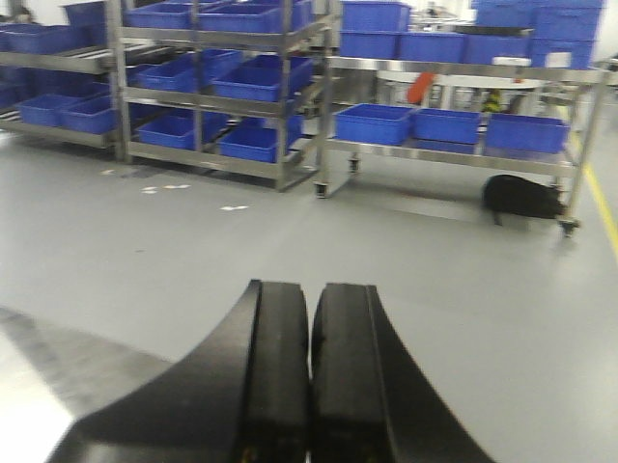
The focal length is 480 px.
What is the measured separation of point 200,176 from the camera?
10.767 feet

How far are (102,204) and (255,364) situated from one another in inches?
114.15

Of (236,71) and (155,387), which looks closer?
(155,387)

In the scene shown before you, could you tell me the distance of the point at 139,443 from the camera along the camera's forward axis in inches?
2.39

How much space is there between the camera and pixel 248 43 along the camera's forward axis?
9.177 feet

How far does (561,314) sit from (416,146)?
4.286 feet

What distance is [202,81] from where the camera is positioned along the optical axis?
3.116m

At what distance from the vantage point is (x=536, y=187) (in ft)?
9.347

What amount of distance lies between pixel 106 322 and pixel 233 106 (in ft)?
5.464

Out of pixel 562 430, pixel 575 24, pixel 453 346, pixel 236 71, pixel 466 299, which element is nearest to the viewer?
pixel 562 430

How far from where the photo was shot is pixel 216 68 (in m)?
3.267

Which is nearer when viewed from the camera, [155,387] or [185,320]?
[155,387]

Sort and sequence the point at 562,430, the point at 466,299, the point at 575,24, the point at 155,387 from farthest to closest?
the point at 575,24 → the point at 466,299 → the point at 562,430 → the point at 155,387

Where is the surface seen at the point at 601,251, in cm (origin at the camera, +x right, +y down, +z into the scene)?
(148.8, 20.2, 239.0)

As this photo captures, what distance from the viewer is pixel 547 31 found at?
244.1cm

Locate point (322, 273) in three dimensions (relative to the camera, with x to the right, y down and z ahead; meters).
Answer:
(0.091, 0.273, 2.064)

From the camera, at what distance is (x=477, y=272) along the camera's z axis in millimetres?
2116

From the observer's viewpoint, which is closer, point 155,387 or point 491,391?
point 155,387

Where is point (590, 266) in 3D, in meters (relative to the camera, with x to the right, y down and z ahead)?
(1.330, 0.259, 2.214)

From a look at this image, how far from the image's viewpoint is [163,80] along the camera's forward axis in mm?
3133

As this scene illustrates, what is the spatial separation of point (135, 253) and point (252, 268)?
572 millimetres

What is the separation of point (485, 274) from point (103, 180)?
238.3 cm

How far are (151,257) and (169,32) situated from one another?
156.3 cm
